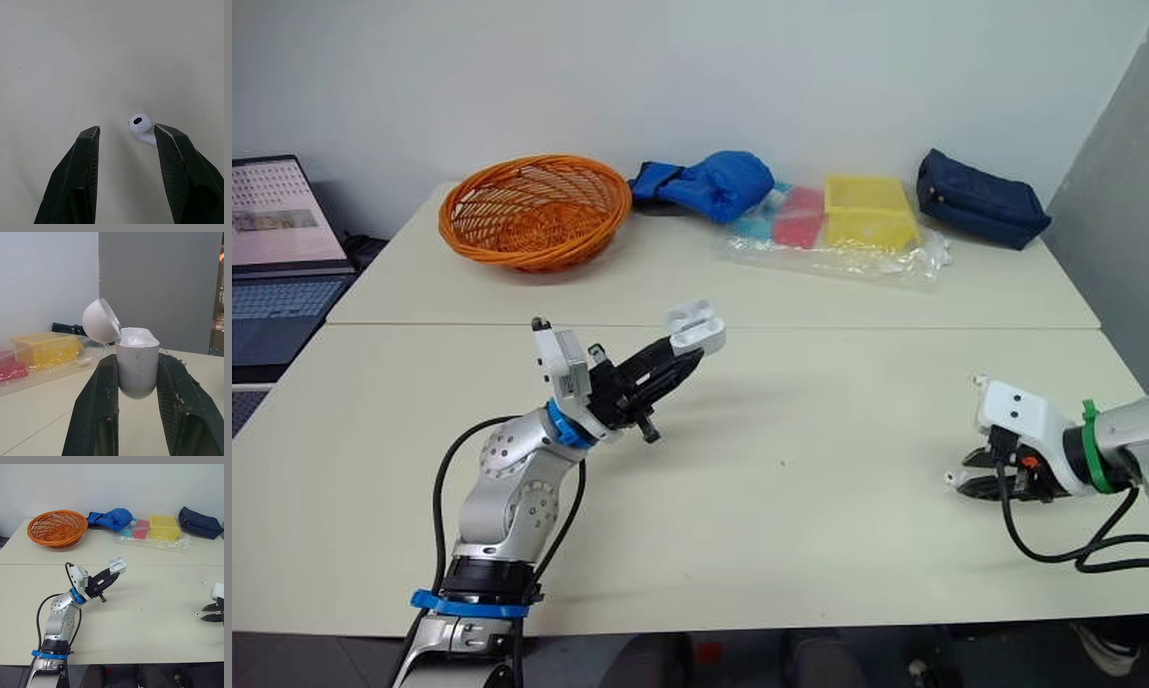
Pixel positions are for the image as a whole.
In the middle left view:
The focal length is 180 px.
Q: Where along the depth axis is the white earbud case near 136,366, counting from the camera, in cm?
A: 8 centimeters.
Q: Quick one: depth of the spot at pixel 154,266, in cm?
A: 83 centimeters.
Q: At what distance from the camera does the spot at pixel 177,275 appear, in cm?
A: 81 centimeters.
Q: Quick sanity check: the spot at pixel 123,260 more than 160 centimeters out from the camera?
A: No.
